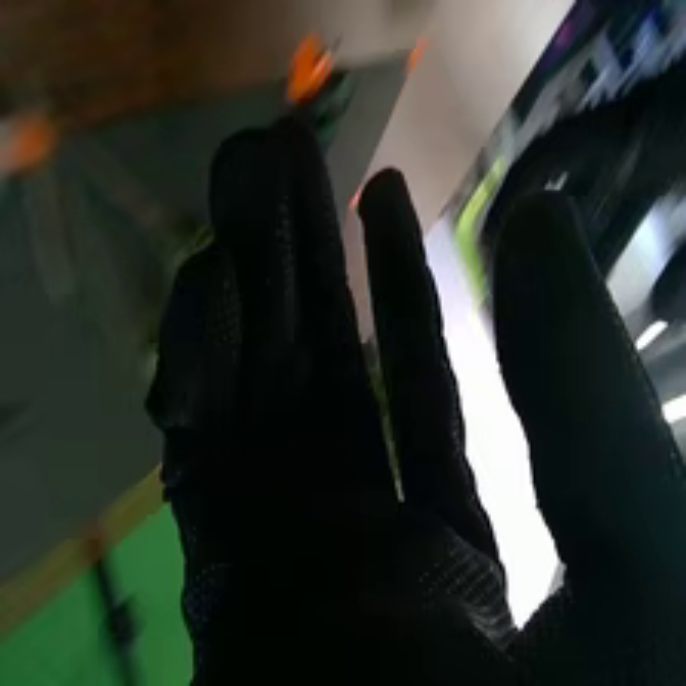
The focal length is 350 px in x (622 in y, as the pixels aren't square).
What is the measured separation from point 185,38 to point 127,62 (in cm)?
2.1

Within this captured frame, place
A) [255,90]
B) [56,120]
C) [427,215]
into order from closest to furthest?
[56,120] < [255,90] < [427,215]

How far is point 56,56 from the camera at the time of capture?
106mm

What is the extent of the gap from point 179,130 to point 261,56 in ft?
0.13

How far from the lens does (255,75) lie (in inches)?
6.27

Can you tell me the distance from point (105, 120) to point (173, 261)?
0.07 m

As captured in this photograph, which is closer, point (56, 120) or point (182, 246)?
point (56, 120)

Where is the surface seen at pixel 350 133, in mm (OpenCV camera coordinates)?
(3, -80, 236)

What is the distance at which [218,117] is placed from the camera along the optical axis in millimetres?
159

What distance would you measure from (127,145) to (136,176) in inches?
0.44

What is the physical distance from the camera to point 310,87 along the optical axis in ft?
0.61

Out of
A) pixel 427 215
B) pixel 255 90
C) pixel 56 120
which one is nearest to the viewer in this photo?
pixel 56 120

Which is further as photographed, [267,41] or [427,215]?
[427,215]

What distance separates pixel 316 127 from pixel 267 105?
4.0 cm

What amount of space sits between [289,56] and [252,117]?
0.082 feet

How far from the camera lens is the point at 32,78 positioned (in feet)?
0.35

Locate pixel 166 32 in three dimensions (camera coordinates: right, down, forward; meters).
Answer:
(-0.065, -0.063, 0.124)

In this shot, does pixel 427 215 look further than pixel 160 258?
Yes

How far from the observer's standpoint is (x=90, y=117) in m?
0.12

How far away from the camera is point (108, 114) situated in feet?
0.41

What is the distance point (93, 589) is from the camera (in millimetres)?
466

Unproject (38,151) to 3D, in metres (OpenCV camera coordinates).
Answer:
(-0.105, -0.036, 0.117)

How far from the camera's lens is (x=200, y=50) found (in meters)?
0.14
